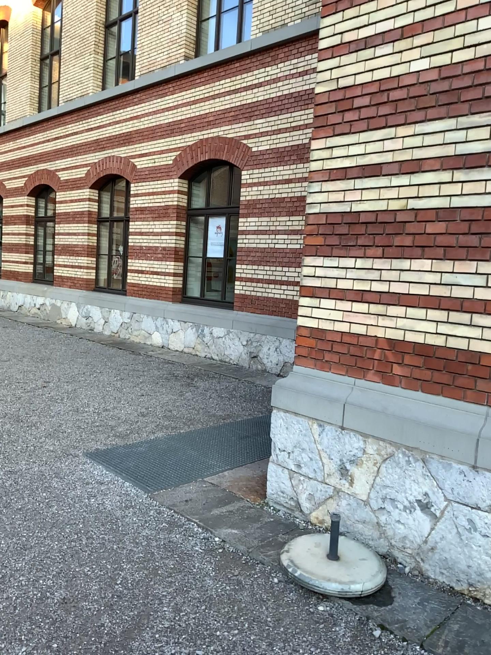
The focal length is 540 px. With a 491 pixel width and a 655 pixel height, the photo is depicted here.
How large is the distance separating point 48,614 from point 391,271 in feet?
8.46

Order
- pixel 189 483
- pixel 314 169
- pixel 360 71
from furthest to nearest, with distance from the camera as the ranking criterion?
pixel 189 483 > pixel 314 169 > pixel 360 71

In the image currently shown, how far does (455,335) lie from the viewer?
301cm

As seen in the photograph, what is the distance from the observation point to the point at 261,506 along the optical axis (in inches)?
148

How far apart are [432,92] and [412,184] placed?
1.69ft

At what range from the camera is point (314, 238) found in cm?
373

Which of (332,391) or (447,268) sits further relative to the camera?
(332,391)

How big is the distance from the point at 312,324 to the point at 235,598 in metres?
1.75

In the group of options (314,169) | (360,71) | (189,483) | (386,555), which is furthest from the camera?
(189,483)

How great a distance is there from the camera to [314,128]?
12.2 feet

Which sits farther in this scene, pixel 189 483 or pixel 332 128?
pixel 189 483

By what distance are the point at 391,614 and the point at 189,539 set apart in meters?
1.24

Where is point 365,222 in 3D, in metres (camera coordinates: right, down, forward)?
(0.76, -0.62, 3.42)

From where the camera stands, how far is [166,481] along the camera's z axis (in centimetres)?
420

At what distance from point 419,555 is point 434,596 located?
25 cm

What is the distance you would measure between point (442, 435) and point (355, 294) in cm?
100

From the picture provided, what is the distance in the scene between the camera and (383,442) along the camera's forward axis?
324 centimetres

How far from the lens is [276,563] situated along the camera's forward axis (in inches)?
124

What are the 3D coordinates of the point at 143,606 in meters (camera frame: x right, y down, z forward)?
(-0.50, 1.41, 2.67)

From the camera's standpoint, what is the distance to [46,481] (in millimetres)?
4051

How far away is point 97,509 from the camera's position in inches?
144

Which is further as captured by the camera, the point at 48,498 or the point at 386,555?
the point at 48,498

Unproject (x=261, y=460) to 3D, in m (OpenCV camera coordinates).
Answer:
(0.14, 1.24, 4.79)
